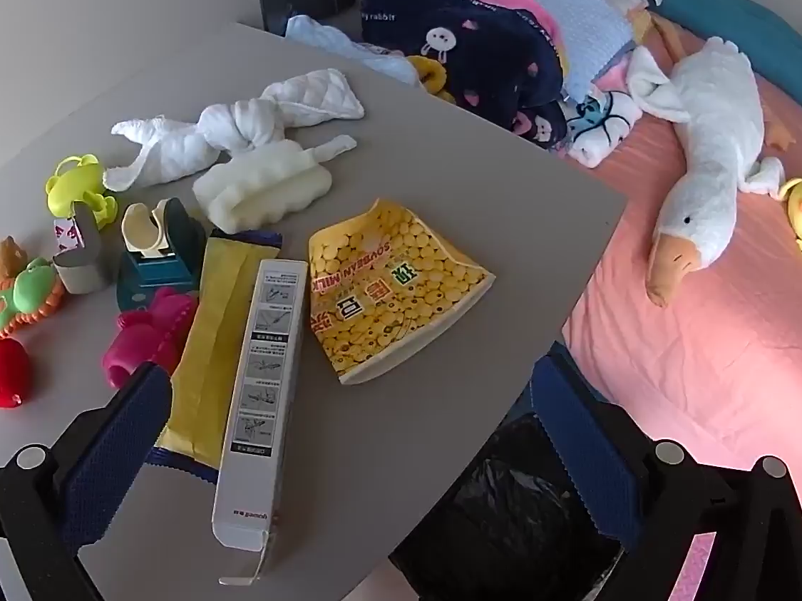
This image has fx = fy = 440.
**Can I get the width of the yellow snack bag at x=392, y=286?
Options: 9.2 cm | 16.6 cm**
9.2 cm

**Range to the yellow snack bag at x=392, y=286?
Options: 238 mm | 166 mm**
238 mm

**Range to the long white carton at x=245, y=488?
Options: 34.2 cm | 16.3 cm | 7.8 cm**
16.3 cm

